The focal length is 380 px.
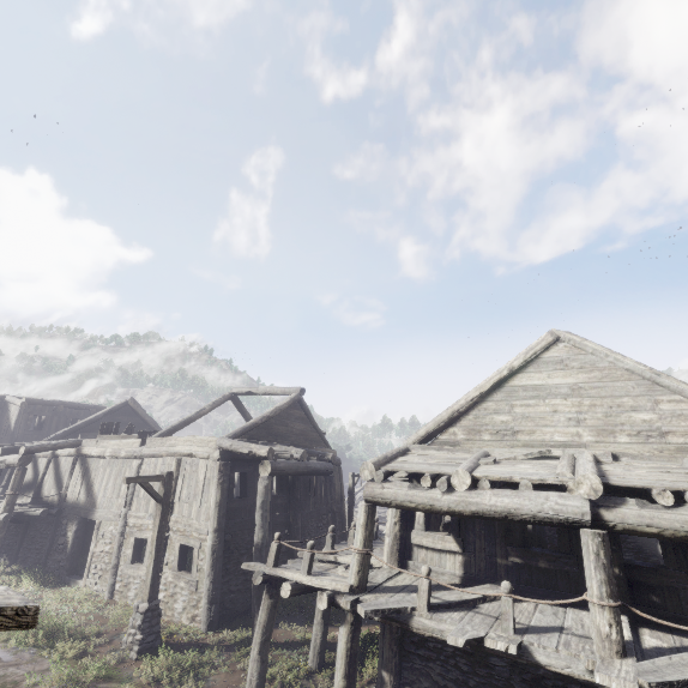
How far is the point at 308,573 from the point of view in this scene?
906 cm

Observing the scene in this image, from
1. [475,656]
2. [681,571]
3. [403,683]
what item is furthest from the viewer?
[403,683]

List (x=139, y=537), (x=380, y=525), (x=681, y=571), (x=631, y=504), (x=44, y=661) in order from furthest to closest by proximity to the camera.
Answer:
(x=380, y=525), (x=139, y=537), (x=44, y=661), (x=681, y=571), (x=631, y=504)

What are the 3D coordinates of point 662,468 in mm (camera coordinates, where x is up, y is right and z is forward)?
(-2419, 6145, 7524)

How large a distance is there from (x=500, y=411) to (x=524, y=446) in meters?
1.02

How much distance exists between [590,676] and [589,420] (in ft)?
16.6

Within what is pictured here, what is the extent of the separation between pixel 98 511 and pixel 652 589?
1881cm

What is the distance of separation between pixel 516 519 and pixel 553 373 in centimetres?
421

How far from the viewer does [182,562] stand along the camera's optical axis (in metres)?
13.8

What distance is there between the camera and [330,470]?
16.8 metres

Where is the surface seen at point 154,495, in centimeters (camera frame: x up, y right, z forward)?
(-464, -578, 1169)

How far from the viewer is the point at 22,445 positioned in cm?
1847

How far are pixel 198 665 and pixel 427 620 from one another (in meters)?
6.89

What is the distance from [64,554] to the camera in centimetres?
1651

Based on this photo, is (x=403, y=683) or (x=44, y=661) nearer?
(x=403, y=683)

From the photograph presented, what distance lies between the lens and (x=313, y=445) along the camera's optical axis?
20.2 meters

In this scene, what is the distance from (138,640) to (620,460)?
1322 centimetres

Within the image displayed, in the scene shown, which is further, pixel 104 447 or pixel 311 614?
pixel 104 447

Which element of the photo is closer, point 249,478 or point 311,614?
point 311,614

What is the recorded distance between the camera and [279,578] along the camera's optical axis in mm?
9526

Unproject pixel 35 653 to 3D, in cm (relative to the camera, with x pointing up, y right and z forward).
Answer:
(-831, -826, 1033)

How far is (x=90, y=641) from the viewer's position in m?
11.4

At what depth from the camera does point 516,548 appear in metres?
8.88
